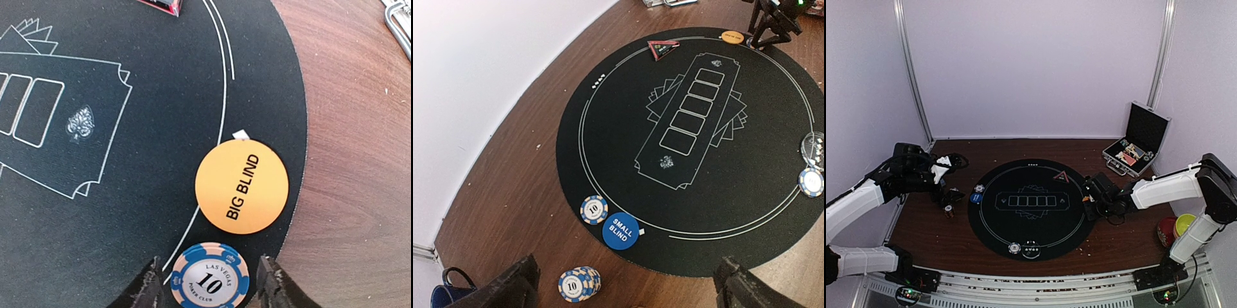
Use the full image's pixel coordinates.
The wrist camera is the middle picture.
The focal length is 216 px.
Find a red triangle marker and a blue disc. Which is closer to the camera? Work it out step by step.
Red triangle marker: pixel (663, 48), depth ≈ 39.6 cm
Blue disc: pixel (621, 230), depth ≈ 26.3 cm
Depths: 26.3 < 39.6
Answer: blue disc
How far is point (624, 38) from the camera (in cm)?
46.6
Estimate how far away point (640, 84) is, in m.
0.373
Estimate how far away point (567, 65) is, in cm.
48.2
